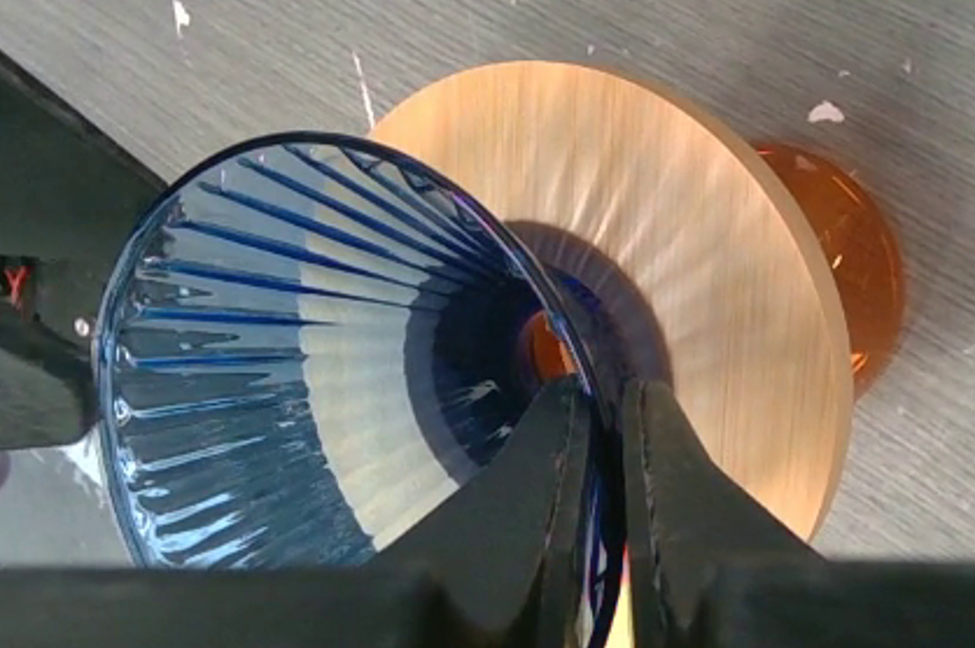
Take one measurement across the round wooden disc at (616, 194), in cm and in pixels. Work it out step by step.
Physical size ≈ 9.1 cm
Edges: (482, 67), (850, 415)
Size in pixels = √((850 - 482)² + (415 - 67)²) = 506 px
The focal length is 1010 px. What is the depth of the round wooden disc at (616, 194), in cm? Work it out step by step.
Distance = focal length · physical size / size in pixels = 1010 · 9.1 / 506 = 18.2 cm
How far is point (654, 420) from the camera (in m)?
0.120
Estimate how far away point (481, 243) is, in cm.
17.3
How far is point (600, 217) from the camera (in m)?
0.181
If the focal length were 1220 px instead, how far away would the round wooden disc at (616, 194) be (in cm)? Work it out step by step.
Distance = focal length · physical size / size in pixels = 1220 · 9.1 / 506 = 21.9 cm
